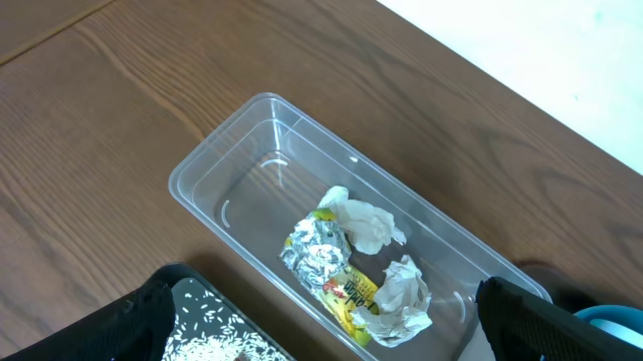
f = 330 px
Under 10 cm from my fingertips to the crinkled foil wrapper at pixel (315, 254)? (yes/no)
No.
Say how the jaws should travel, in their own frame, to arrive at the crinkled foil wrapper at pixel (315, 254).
0.7 cm left / 13.0 cm down / 18.1 cm forward.
